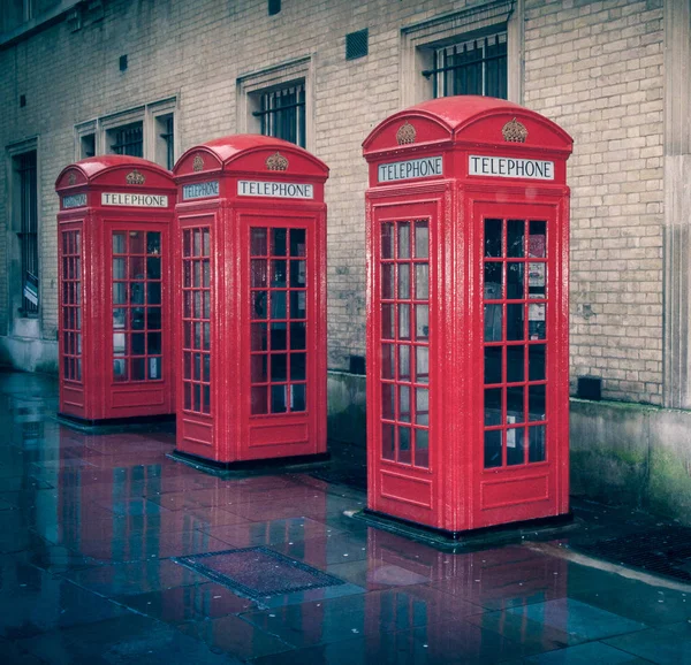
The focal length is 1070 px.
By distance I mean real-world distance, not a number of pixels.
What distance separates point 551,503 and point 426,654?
2824 millimetres

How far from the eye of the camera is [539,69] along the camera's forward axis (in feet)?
31.3

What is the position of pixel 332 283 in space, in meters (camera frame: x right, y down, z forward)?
(-0.15, -0.57, 12.47)

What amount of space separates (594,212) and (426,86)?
3.09 m

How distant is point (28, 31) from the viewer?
19844 mm

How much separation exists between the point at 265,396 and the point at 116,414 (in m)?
3.31

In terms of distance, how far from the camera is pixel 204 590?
20.5 feet

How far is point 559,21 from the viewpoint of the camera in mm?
9336

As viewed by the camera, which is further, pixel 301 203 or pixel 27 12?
pixel 27 12

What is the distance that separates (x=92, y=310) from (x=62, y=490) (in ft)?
12.8

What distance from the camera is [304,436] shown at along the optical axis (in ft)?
34.0

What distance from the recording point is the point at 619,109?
8.75 meters

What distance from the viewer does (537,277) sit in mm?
7590

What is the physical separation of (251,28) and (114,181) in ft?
9.58

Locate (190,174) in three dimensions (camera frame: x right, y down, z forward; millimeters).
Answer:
(-1468, -1500, 10117)

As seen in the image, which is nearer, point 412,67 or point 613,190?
point 613,190

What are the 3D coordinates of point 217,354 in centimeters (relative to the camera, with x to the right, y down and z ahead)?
(-120, 21, 1002)

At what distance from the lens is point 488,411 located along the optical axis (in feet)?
24.5

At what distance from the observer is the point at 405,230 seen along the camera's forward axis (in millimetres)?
7586

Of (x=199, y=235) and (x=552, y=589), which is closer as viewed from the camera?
(x=552, y=589)

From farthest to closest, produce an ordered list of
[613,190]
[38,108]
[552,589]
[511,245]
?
[38,108]
[613,190]
[511,245]
[552,589]

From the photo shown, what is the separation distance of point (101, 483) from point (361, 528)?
2845 millimetres

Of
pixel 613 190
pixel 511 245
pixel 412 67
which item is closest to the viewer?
pixel 511 245
